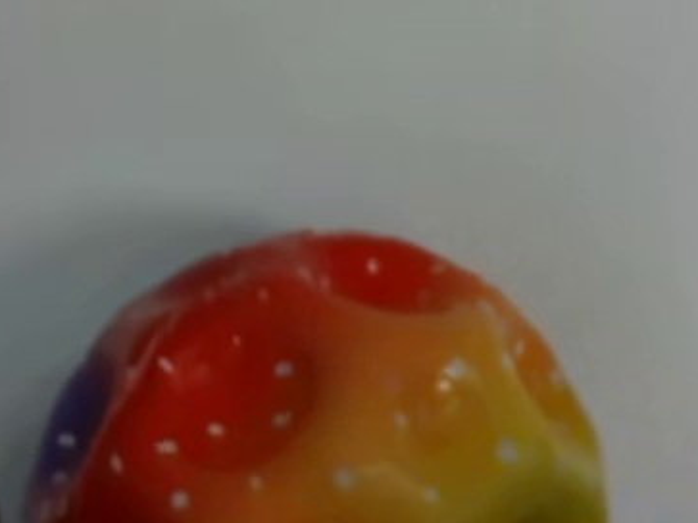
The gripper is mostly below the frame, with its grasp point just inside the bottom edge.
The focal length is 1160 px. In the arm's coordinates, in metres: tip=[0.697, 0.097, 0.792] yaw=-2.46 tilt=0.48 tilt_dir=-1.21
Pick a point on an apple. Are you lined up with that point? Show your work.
Apple: at (324, 470)
Where the gripper would land: (452, 521)
Error right in the picture ≈ -0.016 m
Error up in the picture ≈ 0.009 m
Picture right, in the arm's axes = (cos(yaw), sin(yaw)) = (cos(-2.46), sin(-2.46)) = (-0.777, -0.630)
Picture up, in the arm's axes = (-sin(yaw), cos(yaw)) = (0.630, -0.777)
Move = error right × picture right + error up × picture up = -0.016 × (-0.777, -0.630) + 0.009 × (0.630, -0.777) = (0.018, 0.003) m
Goal = tip + move = (0.697, 0.097) + (0.018, 0.003) = (0.715, 0.100) m
Distance to move = √(0.018² + 0.003²) = 0.018 m
Lined up (within 0.02 m)? 0.018 < 0.02, so yes
